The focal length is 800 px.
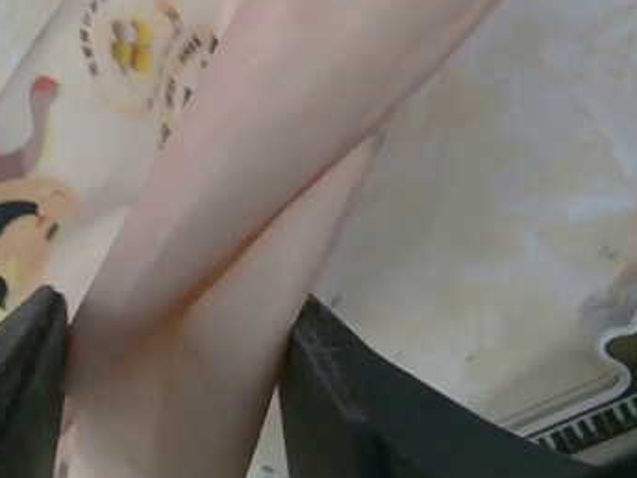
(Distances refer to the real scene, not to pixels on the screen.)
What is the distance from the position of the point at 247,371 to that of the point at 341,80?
50mm

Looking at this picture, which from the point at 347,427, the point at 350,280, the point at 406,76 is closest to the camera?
the point at 347,427

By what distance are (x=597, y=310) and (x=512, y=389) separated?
0.144ft

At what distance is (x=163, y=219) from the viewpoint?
0.127m

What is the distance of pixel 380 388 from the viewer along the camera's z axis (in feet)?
0.324

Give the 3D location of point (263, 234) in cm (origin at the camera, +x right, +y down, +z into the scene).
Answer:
(-0.9, -0.1, 13.1)

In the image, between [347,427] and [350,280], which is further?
[350,280]

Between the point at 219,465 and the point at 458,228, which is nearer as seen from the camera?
the point at 219,465

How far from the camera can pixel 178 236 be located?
12.7cm

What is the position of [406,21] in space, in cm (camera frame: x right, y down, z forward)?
(1.2, -3.2, 11.7)

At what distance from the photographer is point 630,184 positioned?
0.311m

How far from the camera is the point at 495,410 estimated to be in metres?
0.329

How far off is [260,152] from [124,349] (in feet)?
0.138

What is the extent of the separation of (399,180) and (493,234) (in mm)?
41

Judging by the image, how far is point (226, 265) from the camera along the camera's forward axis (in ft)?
0.435

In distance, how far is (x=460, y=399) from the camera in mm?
331

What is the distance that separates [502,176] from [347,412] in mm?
240

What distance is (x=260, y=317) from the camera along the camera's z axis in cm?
13.2

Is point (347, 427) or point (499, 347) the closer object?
point (347, 427)

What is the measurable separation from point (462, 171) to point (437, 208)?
0.67 inches

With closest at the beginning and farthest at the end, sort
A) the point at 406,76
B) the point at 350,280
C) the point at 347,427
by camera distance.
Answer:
the point at 347,427
the point at 406,76
the point at 350,280

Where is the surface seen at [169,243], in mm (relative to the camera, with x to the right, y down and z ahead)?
(-24, 1, 127)

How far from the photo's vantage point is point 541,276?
32.0cm
